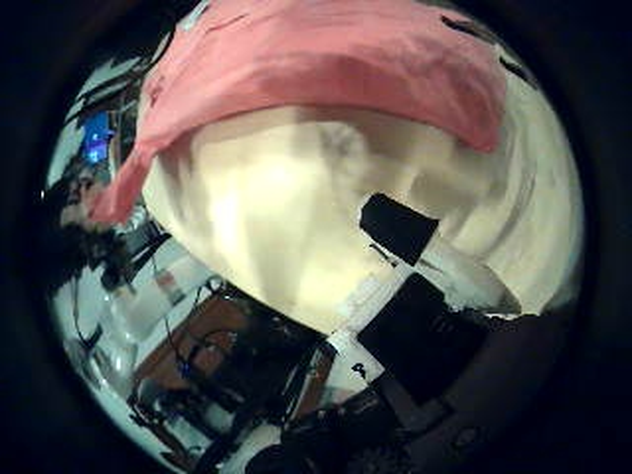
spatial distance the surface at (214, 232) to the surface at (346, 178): 22.0 cm
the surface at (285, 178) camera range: 12.9 cm
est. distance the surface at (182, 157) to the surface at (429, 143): 31.3 cm
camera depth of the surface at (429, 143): 7.4 cm
